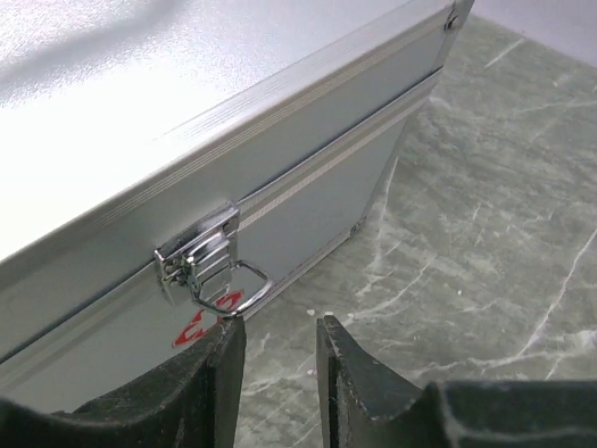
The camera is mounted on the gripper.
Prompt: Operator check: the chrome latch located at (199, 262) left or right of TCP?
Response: Left

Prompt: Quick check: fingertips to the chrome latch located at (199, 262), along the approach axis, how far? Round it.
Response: 1 centimeter

